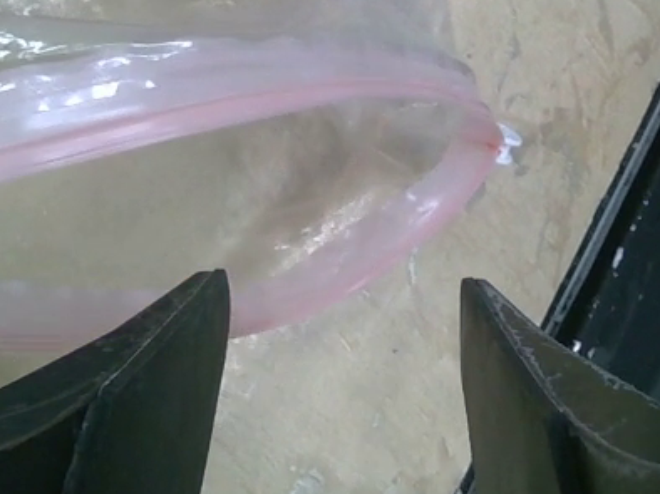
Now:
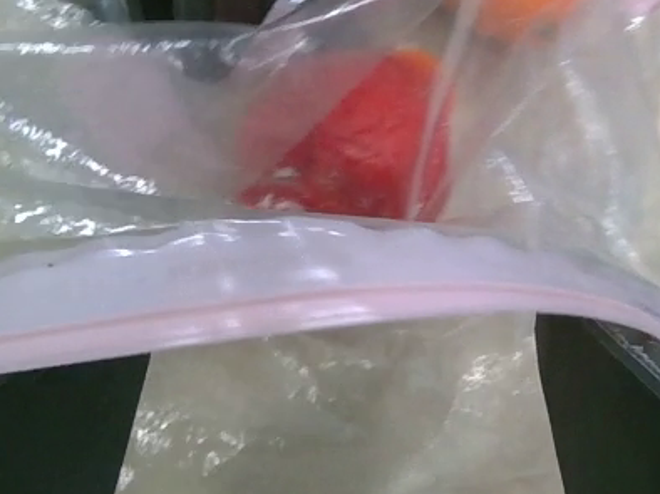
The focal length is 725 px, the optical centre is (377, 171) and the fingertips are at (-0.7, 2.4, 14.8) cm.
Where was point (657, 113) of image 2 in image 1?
[544, 2]
